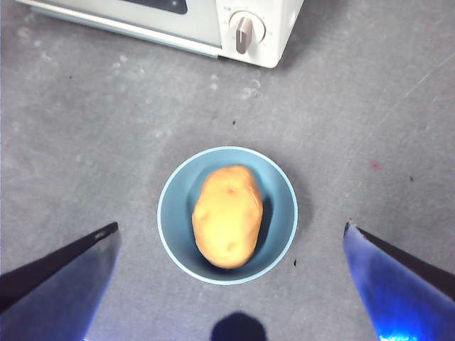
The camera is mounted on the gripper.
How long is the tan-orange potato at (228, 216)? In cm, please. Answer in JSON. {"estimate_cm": 8.9}
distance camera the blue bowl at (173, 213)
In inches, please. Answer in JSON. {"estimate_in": 10.9}
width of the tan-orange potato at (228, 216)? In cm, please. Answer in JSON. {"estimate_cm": 5.8}
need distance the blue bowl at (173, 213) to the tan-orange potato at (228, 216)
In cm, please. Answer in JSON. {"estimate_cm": 5.0}
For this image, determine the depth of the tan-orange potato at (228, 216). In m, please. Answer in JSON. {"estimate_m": 0.264}
